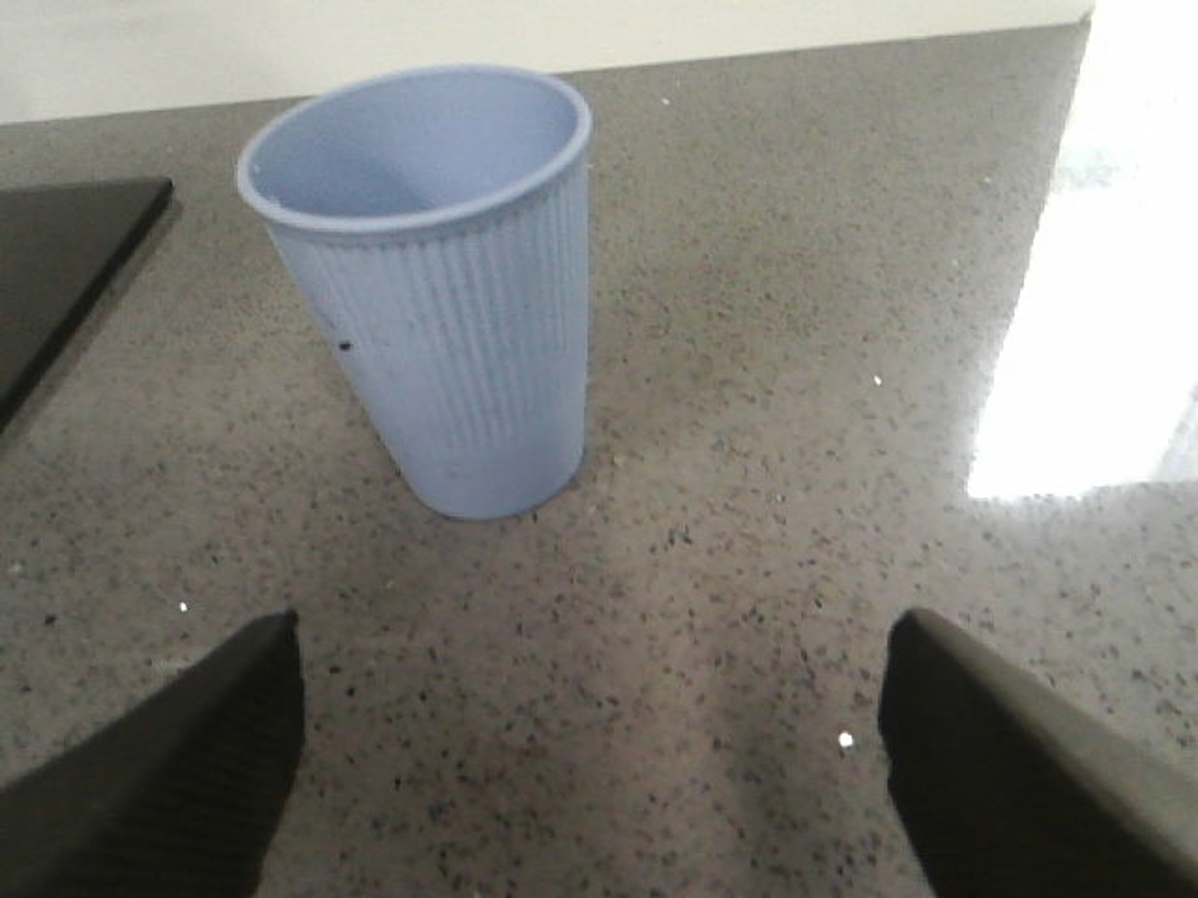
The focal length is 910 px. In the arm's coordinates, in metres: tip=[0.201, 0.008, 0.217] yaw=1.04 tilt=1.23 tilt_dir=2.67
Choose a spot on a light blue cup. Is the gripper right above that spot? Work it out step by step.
Light blue cup: pixel (418, 195)
Going straight down, the gripper lands: below the image
Offset right in the image ~ -0.054 m
Offset up in the image ~ 0.177 m
Image right, in the arm's axes = (cos(yaw), sin(yaw)) = (cos(1.04), sin(1.04)) = (0.506, 0.862)
Image up, in the arm's axes = (-sin(yaw), cos(yaw)) = (-0.862, 0.506)
Move = offset right * image right + offset up * image up = -0.054 * (0.506, 0.862) + 0.177 * (-0.862, 0.506) = (-0.180, 0.043) m
New position = tip + move = (0.201, 0.008) + (-0.180, 0.043) = (0.021, 0.051) m
Distance to move = sqrt((-0.180)**2 + 0.043**2) = 0.185 m
Lined up (within 0.02 m)? 0.185 >= 0.02, so no
